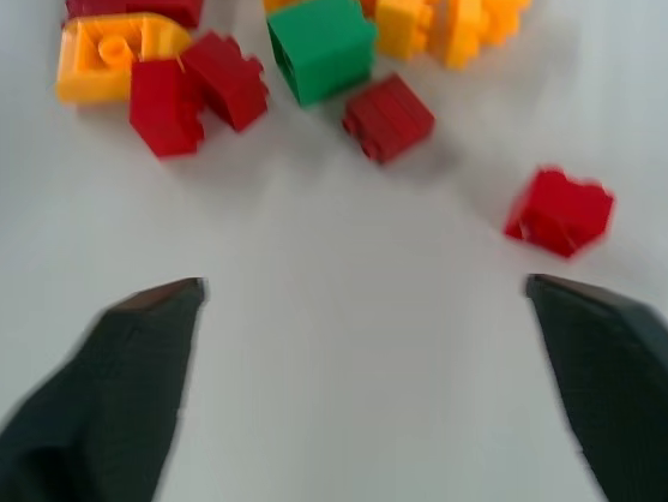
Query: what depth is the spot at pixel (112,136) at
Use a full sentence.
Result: The distance from the camera to the spot at pixel (112,136) is 229 mm.
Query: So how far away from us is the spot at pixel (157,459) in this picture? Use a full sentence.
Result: The depth at the spot at pixel (157,459) is 77 mm.
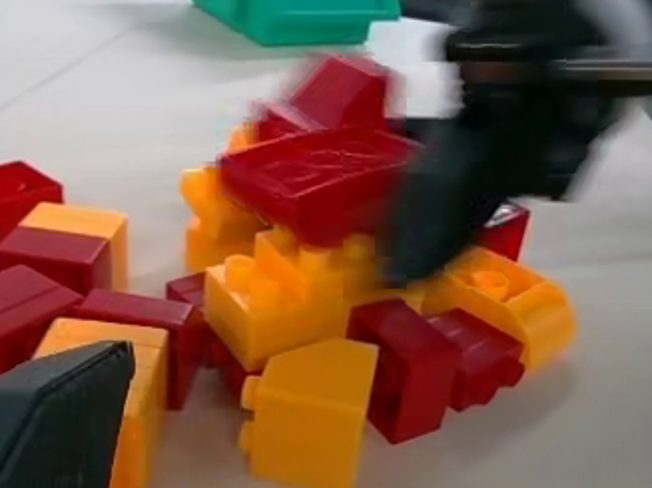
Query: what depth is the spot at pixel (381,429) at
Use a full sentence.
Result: The distance from the camera to the spot at pixel (381,429) is 237 mm.
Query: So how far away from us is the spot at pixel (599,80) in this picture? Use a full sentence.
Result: The depth at the spot at pixel (599,80) is 220 mm.
